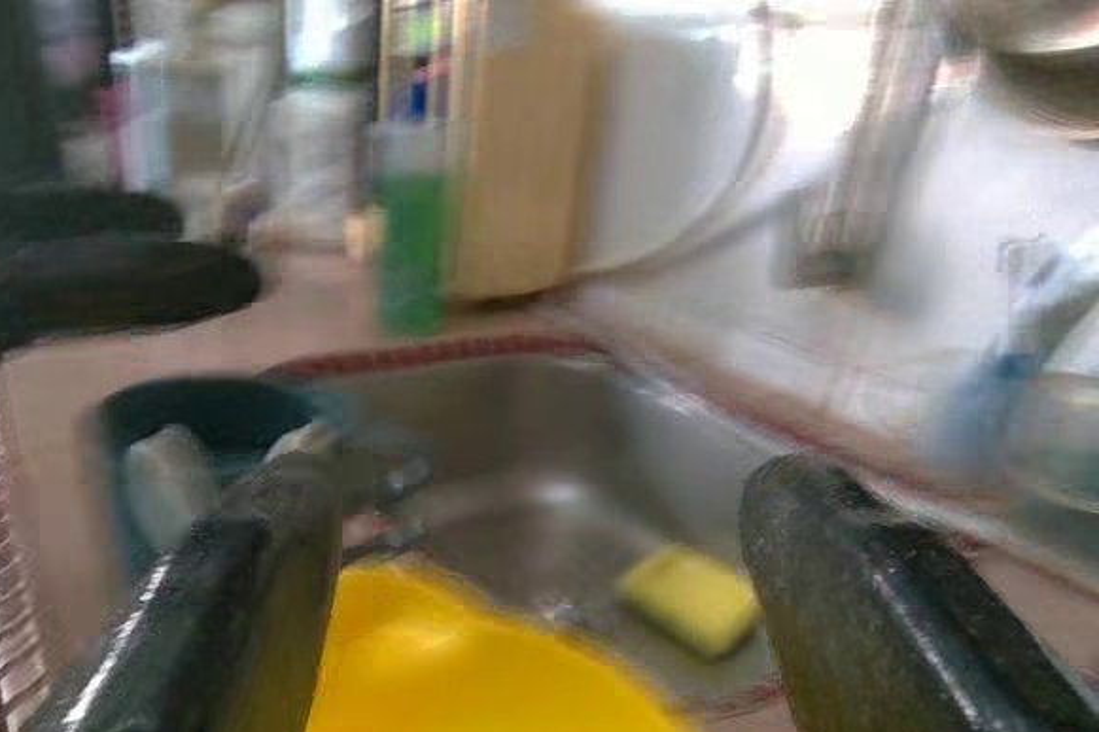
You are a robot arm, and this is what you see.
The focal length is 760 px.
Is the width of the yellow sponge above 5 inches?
No

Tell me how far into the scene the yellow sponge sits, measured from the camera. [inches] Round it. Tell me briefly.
About 23 inches from the camera.

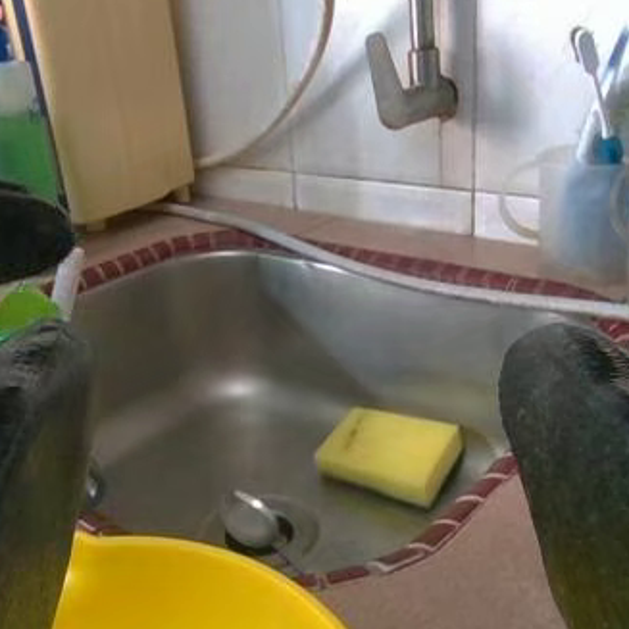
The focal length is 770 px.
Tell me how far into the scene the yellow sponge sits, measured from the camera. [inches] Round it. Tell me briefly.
About 23 inches from the camera.

